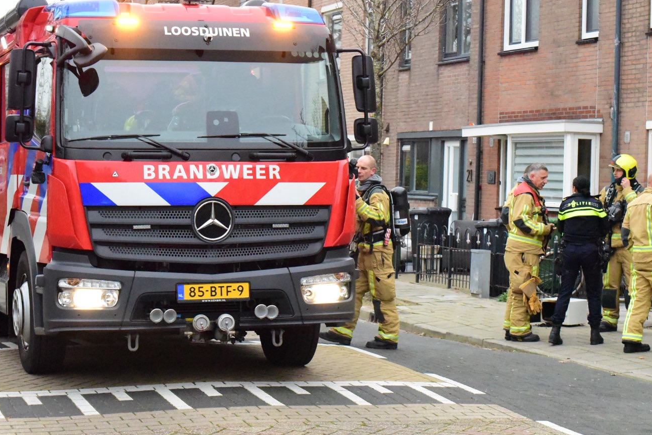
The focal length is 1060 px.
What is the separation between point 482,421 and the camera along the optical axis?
7.05m

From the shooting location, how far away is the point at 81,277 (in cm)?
735

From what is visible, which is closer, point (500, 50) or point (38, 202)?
point (38, 202)

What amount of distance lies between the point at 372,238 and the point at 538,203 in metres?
1.78

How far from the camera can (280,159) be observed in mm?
7716

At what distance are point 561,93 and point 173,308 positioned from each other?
38.7 feet

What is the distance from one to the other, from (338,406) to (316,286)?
92 cm

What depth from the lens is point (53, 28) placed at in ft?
25.9

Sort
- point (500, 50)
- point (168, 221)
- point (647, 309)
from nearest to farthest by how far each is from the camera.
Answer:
point (168, 221) < point (647, 309) < point (500, 50)

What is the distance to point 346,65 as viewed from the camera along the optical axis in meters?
25.3

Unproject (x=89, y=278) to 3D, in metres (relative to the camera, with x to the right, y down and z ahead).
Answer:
(-1.62, 0.42, 7.35)

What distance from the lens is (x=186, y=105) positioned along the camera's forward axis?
25.3 ft

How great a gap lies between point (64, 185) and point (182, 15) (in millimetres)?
1593

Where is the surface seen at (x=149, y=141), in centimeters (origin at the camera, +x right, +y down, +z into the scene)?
(-124, -53, 750)

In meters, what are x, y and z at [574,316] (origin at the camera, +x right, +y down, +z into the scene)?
(2.87, 1.15, 12.27)

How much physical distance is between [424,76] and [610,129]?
6.17m

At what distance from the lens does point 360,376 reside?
8599mm

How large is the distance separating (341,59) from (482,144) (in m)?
6.41

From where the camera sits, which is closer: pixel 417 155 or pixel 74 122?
pixel 74 122

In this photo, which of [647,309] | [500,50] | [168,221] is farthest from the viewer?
[500,50]

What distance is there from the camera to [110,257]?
7388mm

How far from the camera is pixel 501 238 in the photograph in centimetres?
1470

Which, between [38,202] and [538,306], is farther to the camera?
[538,306]
